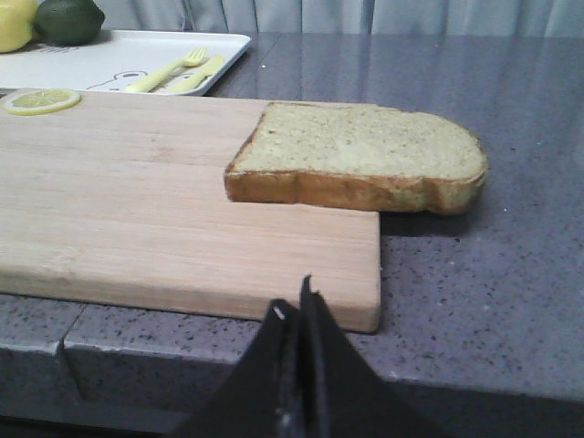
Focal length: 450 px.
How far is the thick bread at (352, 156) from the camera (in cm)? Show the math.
Physical size ≈ 14.0 cm
Edges: (241, 148), (487, 166)
Size in the image = √((487 − 241)² + (166 − 148)²) = 247 px
Depth = focal length × physical size ÷ size in the image = 450 × 14.0 ÷ 247 = 25.5 cm
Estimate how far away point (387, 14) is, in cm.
69.1
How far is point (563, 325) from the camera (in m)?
0.194
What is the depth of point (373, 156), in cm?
25.8
